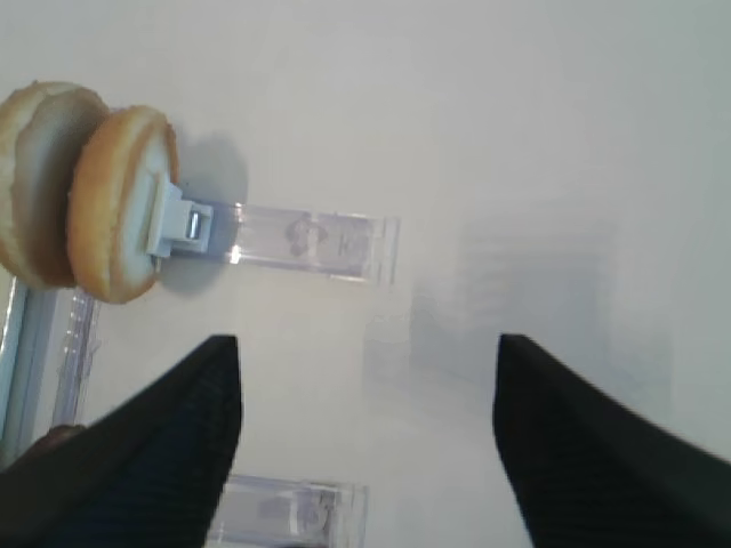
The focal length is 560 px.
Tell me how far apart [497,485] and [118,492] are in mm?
281

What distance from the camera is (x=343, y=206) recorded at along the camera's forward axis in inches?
12.56

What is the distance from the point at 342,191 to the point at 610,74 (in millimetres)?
168

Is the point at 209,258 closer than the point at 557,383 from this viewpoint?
No

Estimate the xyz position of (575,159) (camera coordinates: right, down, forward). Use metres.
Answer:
(0.118, -0.056, 0.320)

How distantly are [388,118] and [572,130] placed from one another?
10.5 cm

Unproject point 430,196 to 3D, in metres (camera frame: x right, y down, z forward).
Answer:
(0.035, -0.034, 0.319)

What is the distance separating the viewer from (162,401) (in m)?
0.089

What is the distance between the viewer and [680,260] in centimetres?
31.5

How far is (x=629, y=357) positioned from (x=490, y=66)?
182mm

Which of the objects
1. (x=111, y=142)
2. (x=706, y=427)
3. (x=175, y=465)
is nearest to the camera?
(x=175, y=465)

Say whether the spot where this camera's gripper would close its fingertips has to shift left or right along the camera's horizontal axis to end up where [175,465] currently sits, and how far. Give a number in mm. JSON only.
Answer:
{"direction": "left", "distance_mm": 29}

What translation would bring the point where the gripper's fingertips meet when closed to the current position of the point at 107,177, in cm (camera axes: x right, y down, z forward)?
(-10.5, -5.7, 10.4)

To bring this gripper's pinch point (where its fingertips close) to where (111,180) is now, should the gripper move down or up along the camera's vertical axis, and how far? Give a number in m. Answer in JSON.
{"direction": "up", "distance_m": 0.056}

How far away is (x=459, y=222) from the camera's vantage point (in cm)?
31.8

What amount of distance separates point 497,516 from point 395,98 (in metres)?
0.241

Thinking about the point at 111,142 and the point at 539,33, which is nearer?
the point at 111,142

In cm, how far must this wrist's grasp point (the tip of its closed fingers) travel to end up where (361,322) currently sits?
19.3

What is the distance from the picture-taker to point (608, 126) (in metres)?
0.321

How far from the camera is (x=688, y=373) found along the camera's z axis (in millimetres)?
311

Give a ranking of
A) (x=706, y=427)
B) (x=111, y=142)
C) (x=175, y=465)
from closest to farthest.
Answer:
(x=175, y=465) < (x=111, y=142) < (x=706, y=427)

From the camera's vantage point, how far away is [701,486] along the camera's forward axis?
64 millimetres

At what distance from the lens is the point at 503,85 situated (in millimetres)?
323

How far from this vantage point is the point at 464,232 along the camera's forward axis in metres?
0.318

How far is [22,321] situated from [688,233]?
0.377 m

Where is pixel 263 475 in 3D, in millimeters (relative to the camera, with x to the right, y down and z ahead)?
(-59, 122, 311)

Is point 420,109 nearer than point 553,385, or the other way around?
point 553,385
